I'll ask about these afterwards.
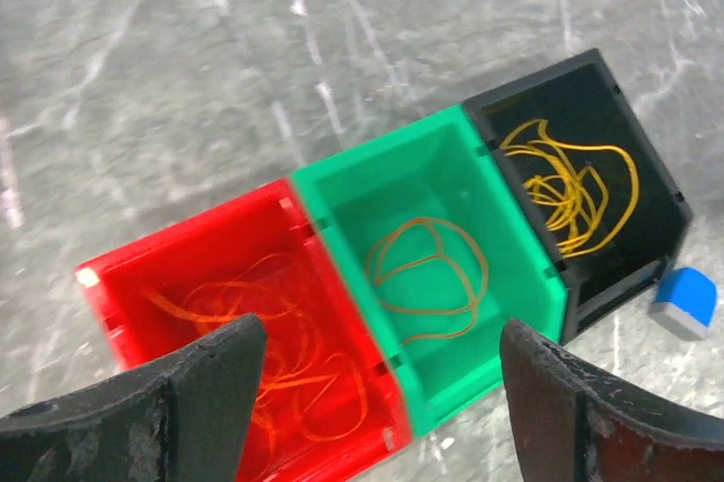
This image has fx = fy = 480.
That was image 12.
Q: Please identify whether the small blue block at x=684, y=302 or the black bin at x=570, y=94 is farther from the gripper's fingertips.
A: The small blue block.
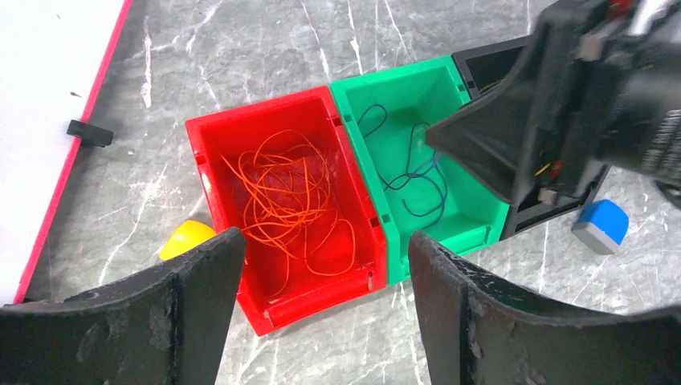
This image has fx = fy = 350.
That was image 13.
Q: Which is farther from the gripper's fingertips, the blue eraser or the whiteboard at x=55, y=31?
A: The blue eraser.
